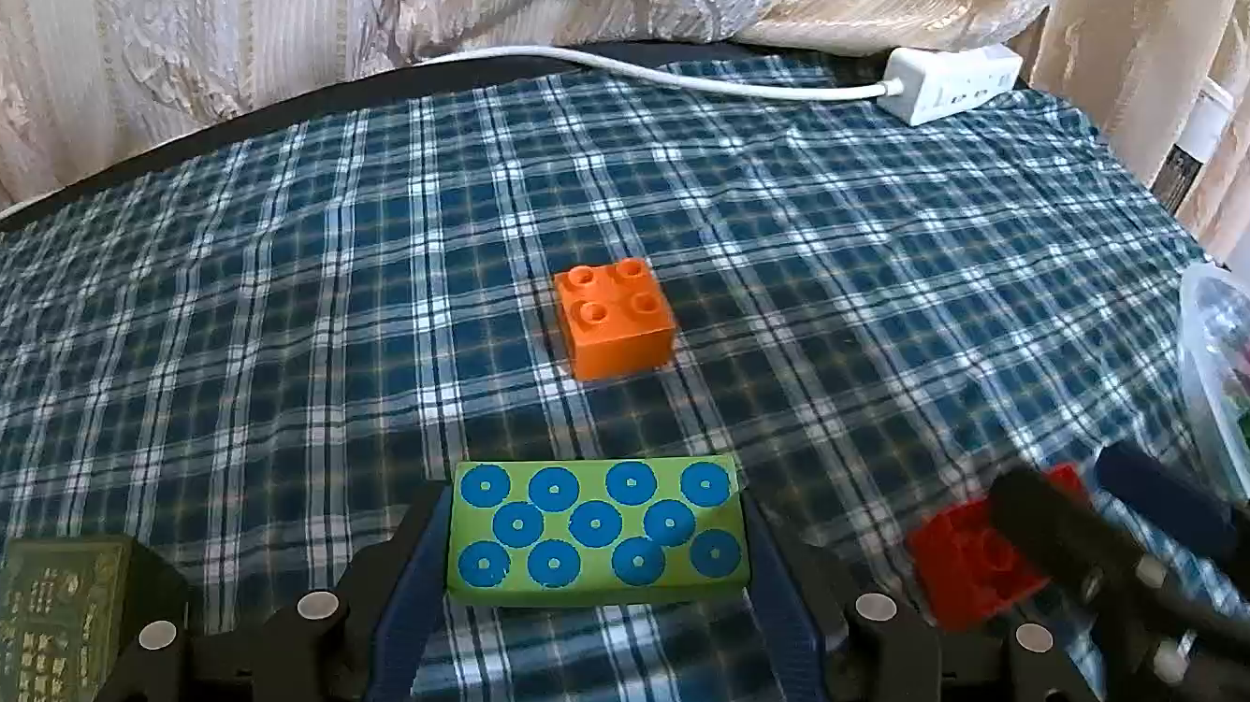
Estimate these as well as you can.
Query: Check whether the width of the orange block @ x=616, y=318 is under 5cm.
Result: yes
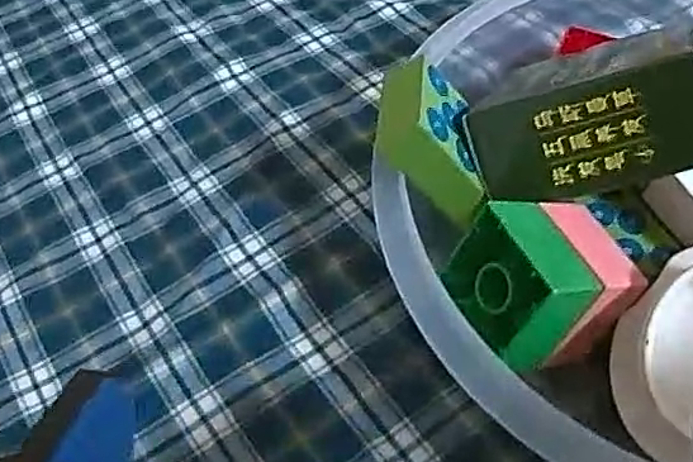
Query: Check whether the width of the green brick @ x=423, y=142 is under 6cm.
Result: yes
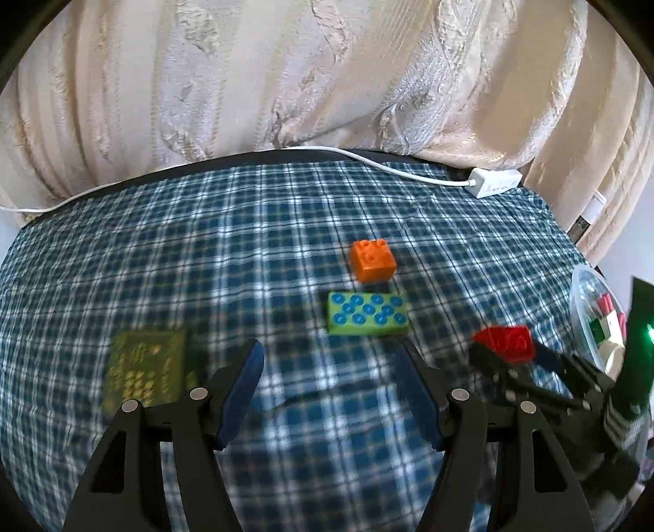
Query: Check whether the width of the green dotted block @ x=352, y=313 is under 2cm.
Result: no
